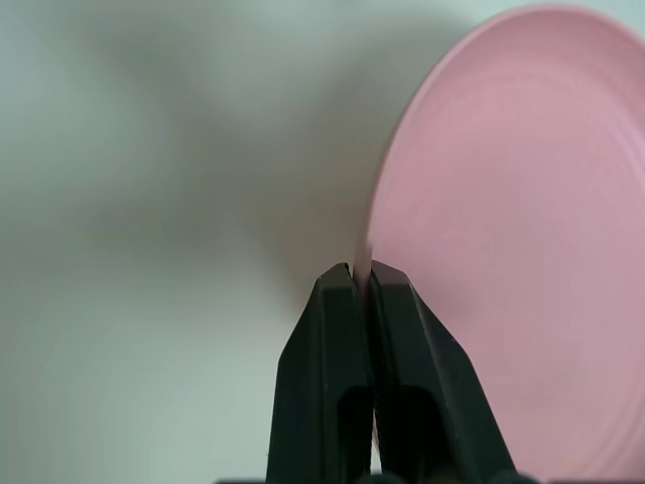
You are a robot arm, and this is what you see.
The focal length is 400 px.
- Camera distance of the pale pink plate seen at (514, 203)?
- approximately 13.8 cm
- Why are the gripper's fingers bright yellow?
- The gripper's fingers are not bright yellow; they are black.
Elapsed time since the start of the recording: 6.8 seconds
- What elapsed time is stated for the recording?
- 6.8 seconds
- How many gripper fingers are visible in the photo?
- Two gripper fingers
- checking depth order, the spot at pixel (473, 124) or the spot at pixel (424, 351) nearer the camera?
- the spot at pixel (424, 351)
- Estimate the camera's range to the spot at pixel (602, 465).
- approximately 15.4 cm
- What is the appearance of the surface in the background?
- A plain, pale surface
